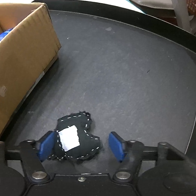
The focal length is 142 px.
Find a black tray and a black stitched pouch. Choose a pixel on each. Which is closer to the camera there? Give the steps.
Black tray: at (125, 65), depth: about 19.6 cm
Black stitched pouch: at (76, 144), depth: about 12.8 cm
Depths: 12.8 < 19.6
Closer: black stitched pouch
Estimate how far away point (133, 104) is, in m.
0.17
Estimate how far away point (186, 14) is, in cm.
31.7
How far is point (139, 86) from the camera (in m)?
0.18
